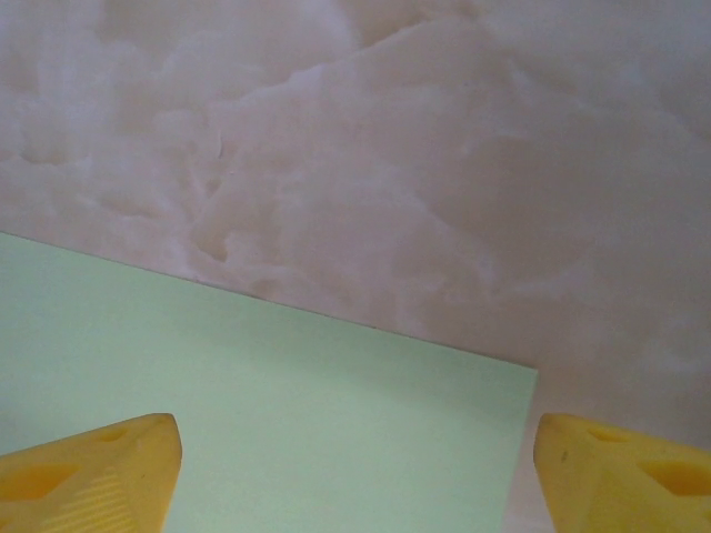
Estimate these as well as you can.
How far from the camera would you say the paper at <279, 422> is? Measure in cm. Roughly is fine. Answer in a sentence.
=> The paper at <279, 422> lies at roughly 13 cm from the camera.
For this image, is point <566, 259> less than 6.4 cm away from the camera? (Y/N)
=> N
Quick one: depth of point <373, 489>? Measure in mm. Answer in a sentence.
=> From the viewpoint of this photo, point <373, 489> is 124 mm away.
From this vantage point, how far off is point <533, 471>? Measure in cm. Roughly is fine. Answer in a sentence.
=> Point <533, 471> lies at roughly 11 cm from the camera.
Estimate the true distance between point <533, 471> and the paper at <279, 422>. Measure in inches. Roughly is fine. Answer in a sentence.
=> Point <533, 471> and the paper at <279, 422> sit about 3 in from each other.
